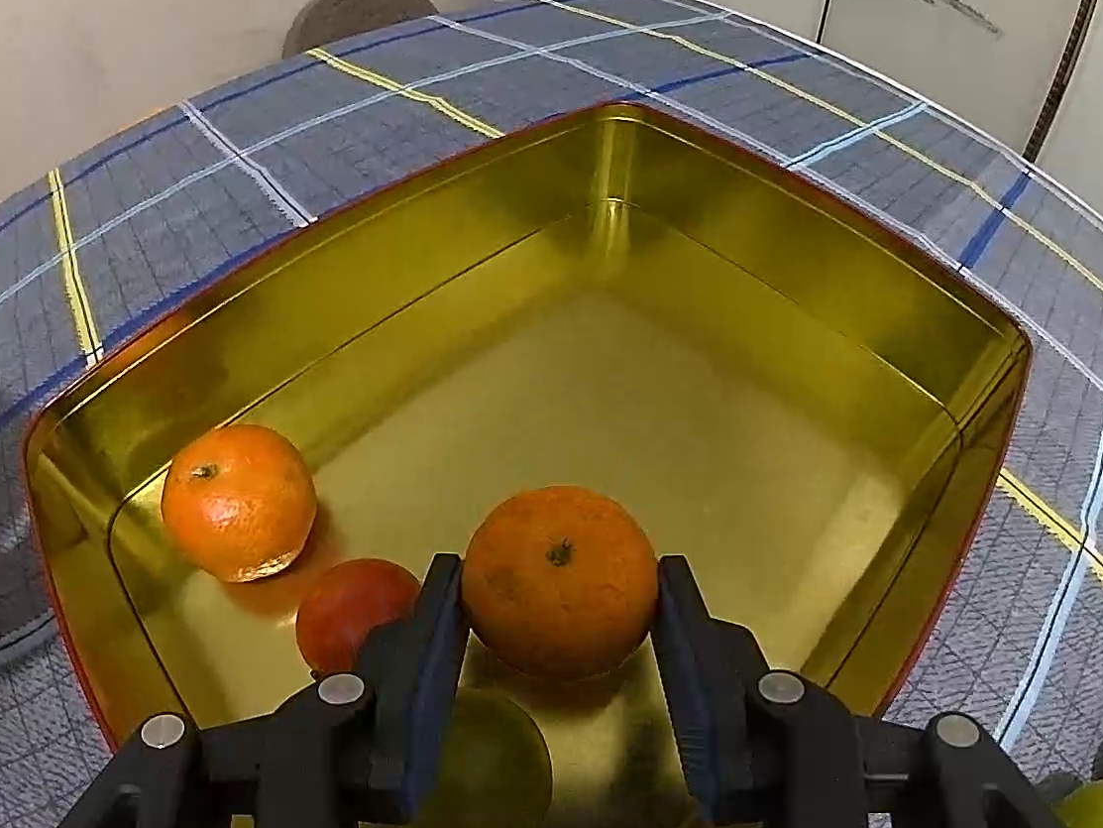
Suppose the red tomato near [360, 594] was accidentally set down in the orange fruit near [558, 567]'s spot. To return it, should it go right or left in this view?
(a) right (b) left
=> (b) left
Which way should the camera pan to bring the red tomato near [360, 594] to the centre of the view, right or left?
(a) left (b) right
=> (a) left
